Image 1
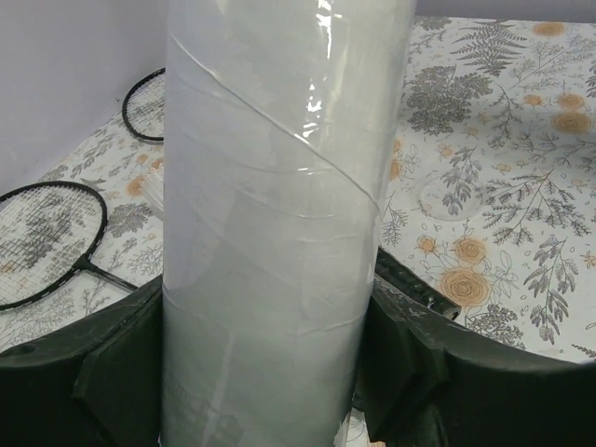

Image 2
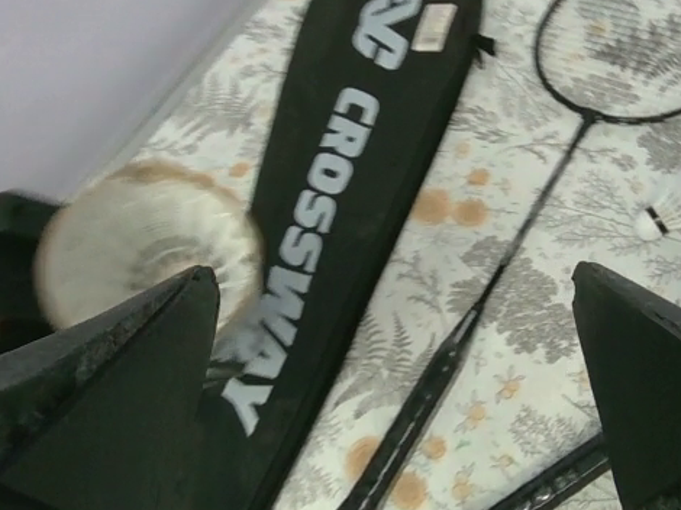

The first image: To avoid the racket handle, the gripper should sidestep right.
